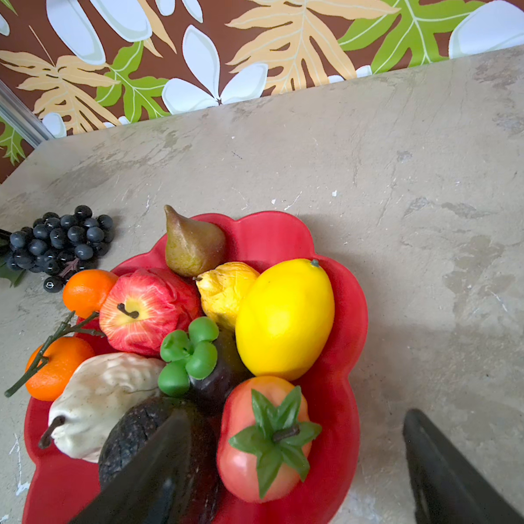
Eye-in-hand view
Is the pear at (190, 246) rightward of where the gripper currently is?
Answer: Nope.
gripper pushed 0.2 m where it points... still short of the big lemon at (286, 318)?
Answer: Nope.
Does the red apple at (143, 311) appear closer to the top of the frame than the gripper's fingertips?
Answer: Yep.
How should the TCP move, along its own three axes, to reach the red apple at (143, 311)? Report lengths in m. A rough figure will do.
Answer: Left: 0.11 m / down: 0.04 m / forward: 0.12 m.
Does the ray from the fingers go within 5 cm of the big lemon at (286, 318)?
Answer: Yep.
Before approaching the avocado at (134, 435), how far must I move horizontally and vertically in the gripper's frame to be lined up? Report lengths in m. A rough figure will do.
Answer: Left: 0.08 m / down: 0.06 m.
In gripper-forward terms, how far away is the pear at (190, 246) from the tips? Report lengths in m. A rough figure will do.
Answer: 0.16 m.
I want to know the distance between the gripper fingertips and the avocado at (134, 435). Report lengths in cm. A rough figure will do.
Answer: 11 cm.
